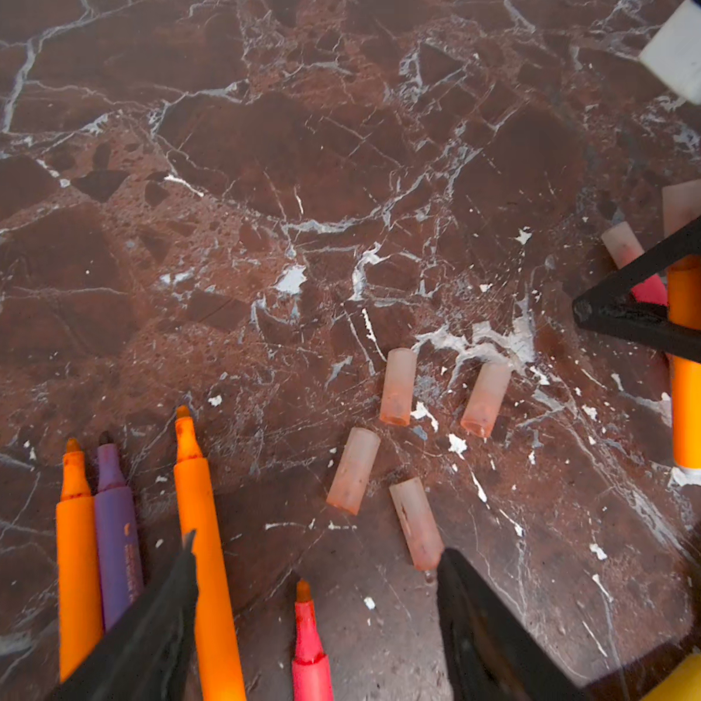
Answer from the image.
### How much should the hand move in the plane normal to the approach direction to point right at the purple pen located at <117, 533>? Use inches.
3.2 left, 2.0 down

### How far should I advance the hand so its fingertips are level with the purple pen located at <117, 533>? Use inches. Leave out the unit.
2.1

